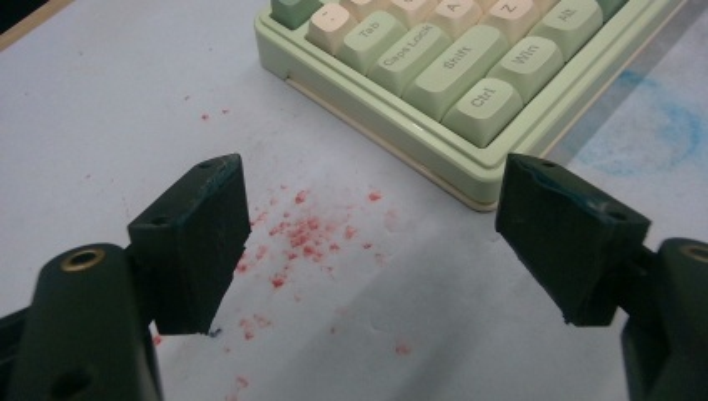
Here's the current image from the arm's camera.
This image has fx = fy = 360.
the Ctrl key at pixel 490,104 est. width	22 millimeters
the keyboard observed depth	127 millimeters
